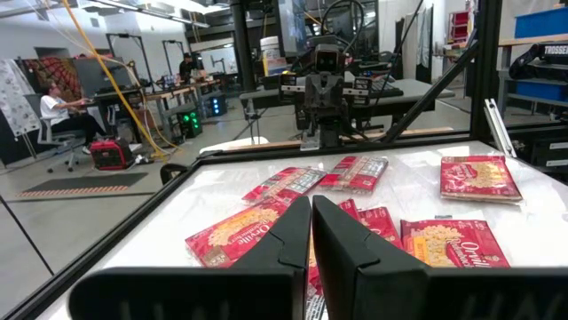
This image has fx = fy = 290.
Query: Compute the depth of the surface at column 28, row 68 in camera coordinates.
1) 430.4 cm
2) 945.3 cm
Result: 1
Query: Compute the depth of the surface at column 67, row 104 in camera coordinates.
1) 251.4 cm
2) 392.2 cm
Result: 2
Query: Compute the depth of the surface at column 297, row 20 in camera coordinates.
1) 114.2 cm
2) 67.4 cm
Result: 1
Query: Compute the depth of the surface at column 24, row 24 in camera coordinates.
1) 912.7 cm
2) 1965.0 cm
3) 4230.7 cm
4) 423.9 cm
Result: 4
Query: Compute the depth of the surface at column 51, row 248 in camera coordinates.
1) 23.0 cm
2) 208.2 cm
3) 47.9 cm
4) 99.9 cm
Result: 2
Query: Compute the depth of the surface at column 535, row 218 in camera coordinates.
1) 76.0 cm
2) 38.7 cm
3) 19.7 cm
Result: 2
